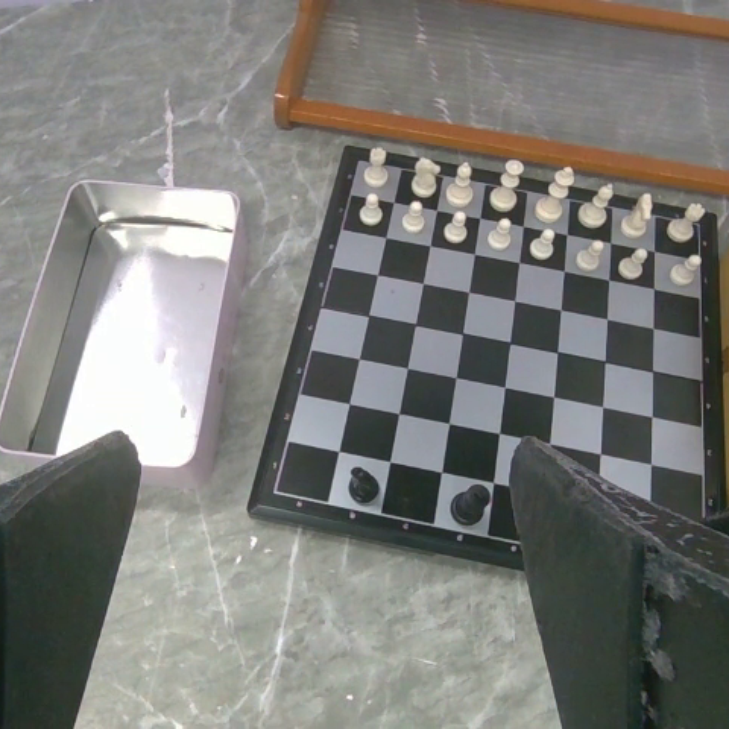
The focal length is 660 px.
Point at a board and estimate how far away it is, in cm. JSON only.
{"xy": [473, 348], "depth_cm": 43.0}
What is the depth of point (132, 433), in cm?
41.7
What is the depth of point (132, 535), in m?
0.391
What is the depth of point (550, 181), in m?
0.496
